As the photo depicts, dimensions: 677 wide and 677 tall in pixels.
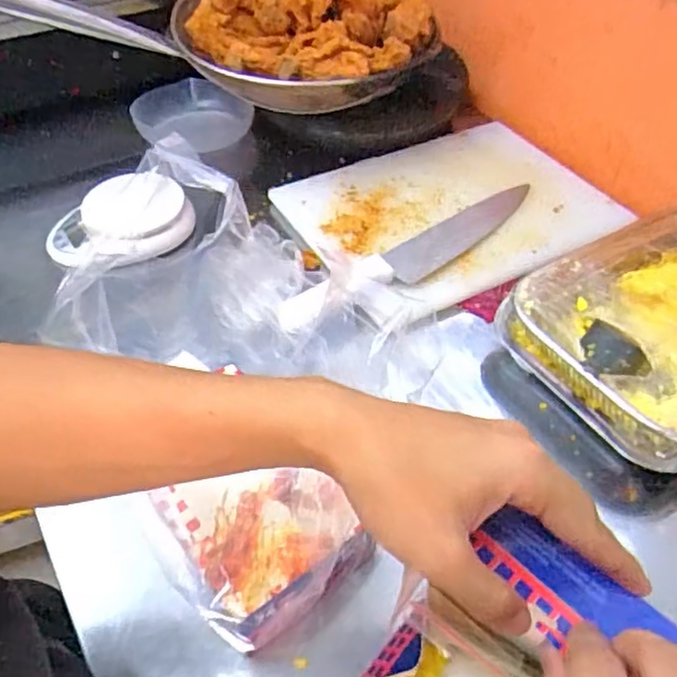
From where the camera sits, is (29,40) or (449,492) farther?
(29,40)

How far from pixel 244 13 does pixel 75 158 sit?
288 millimetres

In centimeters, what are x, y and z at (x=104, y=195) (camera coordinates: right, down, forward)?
(-25.9, -15.9, 70.2)

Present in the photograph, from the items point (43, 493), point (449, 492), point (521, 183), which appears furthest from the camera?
point (521, 183)

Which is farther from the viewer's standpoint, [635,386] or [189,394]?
[635,386]

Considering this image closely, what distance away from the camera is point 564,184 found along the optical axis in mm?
742

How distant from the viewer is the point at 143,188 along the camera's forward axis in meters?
0.698

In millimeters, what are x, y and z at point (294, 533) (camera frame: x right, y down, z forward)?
(-28, 127, 412)

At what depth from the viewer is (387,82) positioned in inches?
26.90

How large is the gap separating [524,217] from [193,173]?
48.3 centimetres

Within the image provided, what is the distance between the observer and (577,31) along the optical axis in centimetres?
72.2

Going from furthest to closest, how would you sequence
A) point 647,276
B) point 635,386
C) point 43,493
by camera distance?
1. point 647,276
2. point 635,386
3. point 43,493

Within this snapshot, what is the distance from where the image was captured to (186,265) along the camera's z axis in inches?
26.62

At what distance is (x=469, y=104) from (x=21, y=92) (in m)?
0.581

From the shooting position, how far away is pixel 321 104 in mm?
701

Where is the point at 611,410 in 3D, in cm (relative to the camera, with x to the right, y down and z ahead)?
(22.4, 6.0, 52.1)

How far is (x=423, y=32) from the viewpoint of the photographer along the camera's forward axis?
0.747 metres

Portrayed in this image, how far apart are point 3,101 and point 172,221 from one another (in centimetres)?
34.1

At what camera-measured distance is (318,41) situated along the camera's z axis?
2.255 ft

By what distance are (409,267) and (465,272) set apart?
5.8 centimetres

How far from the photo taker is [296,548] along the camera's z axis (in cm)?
40.5

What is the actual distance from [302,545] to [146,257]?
39.9 cm

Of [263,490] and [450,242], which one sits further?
[450,242]
